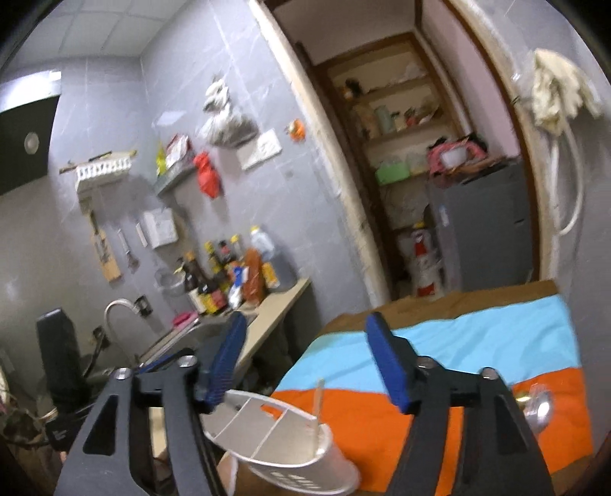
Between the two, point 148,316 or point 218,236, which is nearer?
point 148,316

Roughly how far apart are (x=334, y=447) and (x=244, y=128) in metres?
0.84

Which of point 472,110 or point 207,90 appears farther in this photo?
point 472,110

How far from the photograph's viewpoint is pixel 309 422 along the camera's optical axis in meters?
0.18

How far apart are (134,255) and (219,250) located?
38.6cm

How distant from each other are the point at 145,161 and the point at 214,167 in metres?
0.40

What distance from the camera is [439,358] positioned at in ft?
0.94

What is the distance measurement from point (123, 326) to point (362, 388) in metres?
0.87

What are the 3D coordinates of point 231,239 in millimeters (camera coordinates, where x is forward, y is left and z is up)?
(916, 287, 59)

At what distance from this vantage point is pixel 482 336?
27.0 centimetres

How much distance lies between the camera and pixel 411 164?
1692 mm

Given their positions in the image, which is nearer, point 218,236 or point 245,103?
point 245,103

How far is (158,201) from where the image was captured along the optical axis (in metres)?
0.92

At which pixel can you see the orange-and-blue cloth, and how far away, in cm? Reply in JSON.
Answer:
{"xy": [476, 350], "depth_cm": 25.9}

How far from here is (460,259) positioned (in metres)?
0.95

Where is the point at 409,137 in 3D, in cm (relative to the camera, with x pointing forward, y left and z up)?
(164.3, -89.5, 98.0)

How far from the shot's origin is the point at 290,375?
15.79 inches

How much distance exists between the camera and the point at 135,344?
69.6 centimetres
